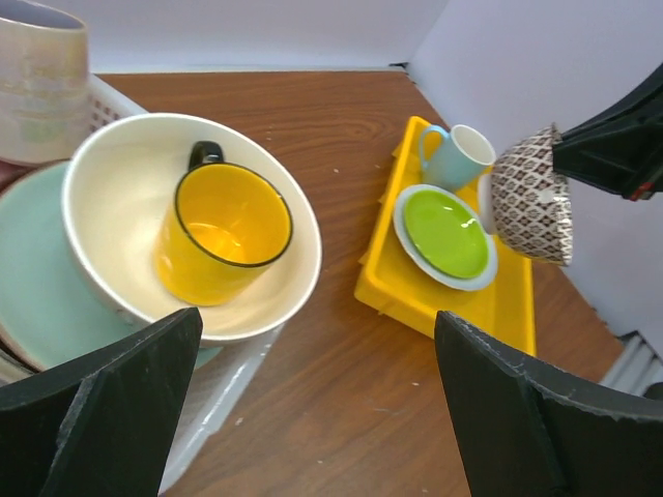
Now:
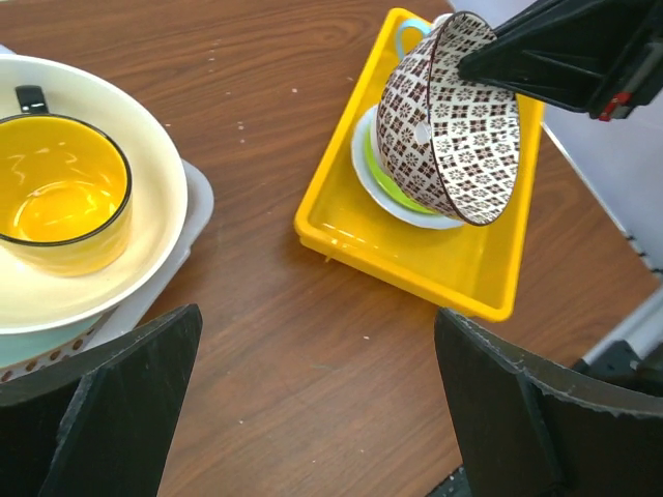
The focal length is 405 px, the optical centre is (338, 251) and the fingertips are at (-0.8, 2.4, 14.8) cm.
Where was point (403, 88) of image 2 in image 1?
[526, 166]
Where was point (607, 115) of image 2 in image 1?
[636, 197]
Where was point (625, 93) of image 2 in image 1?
[649, 183]
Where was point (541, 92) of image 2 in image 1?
[588, 179]
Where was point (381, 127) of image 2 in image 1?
[501, 192]
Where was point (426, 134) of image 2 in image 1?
[551, 196]
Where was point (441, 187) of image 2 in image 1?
[556, 234]
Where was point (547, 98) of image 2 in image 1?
[594, 185]
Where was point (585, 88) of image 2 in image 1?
[618, 178]
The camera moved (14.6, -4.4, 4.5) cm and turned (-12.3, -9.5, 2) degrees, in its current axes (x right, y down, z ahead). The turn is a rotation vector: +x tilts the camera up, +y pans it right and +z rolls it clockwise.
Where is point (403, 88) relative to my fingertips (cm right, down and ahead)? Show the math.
In image 1: (526, 166)
Lens distortion: small
With the camera's turn undone = (526, 166) rotated by (12.3, 9.5, -2) degrees = (630, 45)
Disparity in x = 630 - 403 = 227 px
Pixels from centre = 630 - 338 = 292 px
Depth = (focal length * move right - pixels from centre * move ahead) / disparity = (405 * 14.6 - 292 * 4.5) / 227 = (5913 - 1314) / 227 = 4599 / 227 = 20.3 cm
Right of the camera = (x - centre x) * depth / focal length = (403 - 338) * 20.3 / 405 = 3.3 cm
Down from the camera = (y - centre y) * depth / focal length = (88 - 251) * 20.3 / 405 = -8.2 cm
Offset = (right, down, depth) - fingertips = (3.3, -8.2, 20.3) - (-0.8, 2.4, 14.8) = (4.1, -10.6, 5.5) cm
If I closed now, would that point be between the fingertips? no
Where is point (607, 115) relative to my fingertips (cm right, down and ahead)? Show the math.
In image 1: (636, 197)
Lens distortion: small
With the camera's turn undone = (636, 197) rotated by (12.3, 9.5, -2) degrees = (776, 73)
Disparity in x = 776 - 607 = 169 px
Pixels from centre = 776 - 338 = 438 px
Depth = (focal length * move right - pixels from centre * move ahead) / disparity = (405 * 14.6 - 438 * 4.5) / 169 = (5913 - 1971) / 169 = 3942 / 169 = 23.3 cm
Right of the camera ≈ 15.7 cm
Down from the camera ≈ -8.0 cm
Offset = (right, down, depth) - fingertips = (15.7, -8.0, 23.3) - (-0.8, 2.4, 14.8) = (16.5, -10.4, 8.5) cm
If I closed now, would that point be between the fingertips? no
